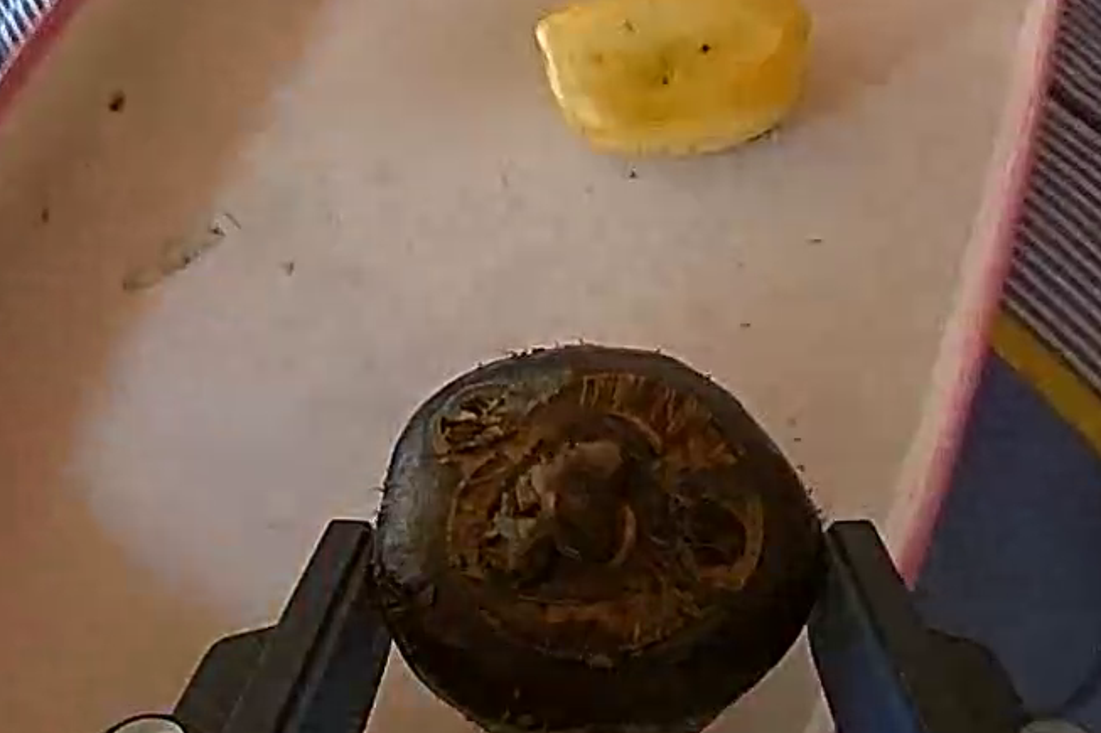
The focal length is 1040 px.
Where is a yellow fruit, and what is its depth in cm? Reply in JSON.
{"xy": [688, 59], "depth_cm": 16.0}
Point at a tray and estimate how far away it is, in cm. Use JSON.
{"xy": [277, 174], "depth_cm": 19.4}
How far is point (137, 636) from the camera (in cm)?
15.6
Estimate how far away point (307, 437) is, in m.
0.17
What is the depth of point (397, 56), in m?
0.20
